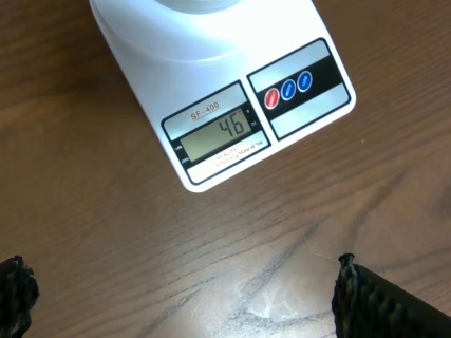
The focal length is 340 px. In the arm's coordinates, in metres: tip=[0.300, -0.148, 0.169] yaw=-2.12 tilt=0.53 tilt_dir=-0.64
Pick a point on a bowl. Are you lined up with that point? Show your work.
Bowl: at (195, 2)
Going straight down, the gripper lands at: (174, 220)
Error right in the picture ~ 0.011 m
Error up in the picture ~ 0.139 m
Picture right, in the arm's axes = (cos(yaw), sin(yaw)) = (cos(-2.12), sin(-2.12)) = (-0.522, -0.853)
Picture up, in the arm's axes = (-sin(yaw), cos(yaw)) = (0.853, -0.522)
Move = error right * picture right + error up * picture up = 0.011 * (-0.522, -0.853) + 0.139 * (0.853, -0.522) = (0.113, -0.082) m
Target = tip + move = (0.300, -0.148) + (0.113, -0.082) = (0.413, -0.230) m
Distance to move = sqrt(0.113**2 + (-0.082)**2) = 0.140 m
Lined up (within 0.02 m)? 0.140 >= 0.02, so no
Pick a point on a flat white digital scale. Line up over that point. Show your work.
Flat white digital scale: at (206, 77)
Going straight down, the gripper lands at: (174, 220)
Error right in the picture ~ 0.023 m
Error up in the picture ~ 0.107 m
Picture right, in the arm's axes = (cos(yaw), sin(yaw)) = (cos(-2.12), sin(-2.12)) = (-0.522, -0.853)
Picture up, in the arm's axes = (-sin(yaw), cos(yaw)) = (0.853, -0.522)
Move = error right * picture right + error up * picture up = 0.023 * (-0.522, -0.853) + 0.107 * (0.853, -0.522) = (0.079, -0.075) m
Target = tip + move = (0.300, -0.148) + (0.079, -0.075) = (0.379, -0.223) m
Distance to move = sqrt(0.079**2 + (-0.075)**2) = 0.109 m
Lined up before the move (within 0.02 m)? 0.109 >= 0.02, so no
